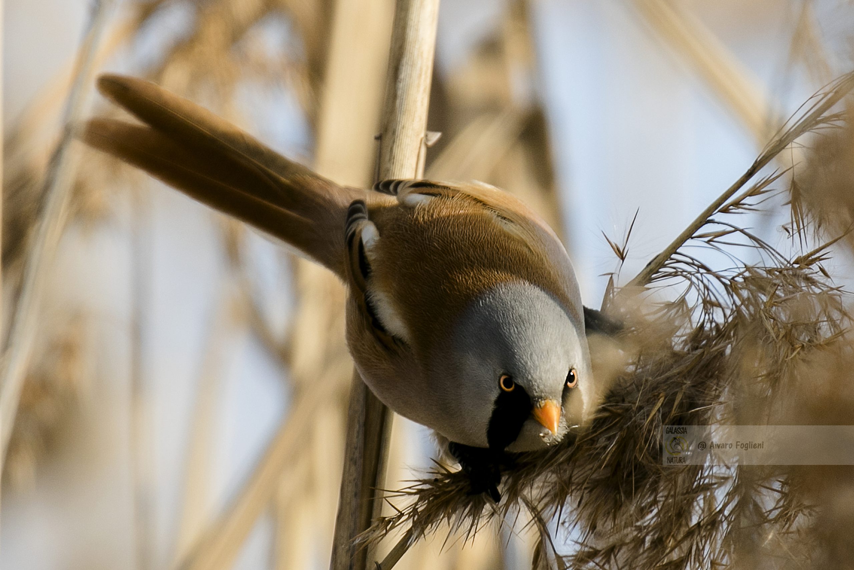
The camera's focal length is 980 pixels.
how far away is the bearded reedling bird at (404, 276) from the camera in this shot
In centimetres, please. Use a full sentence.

The bearded reedling bird at (404, 276) is at a depth of 21.0 cm.

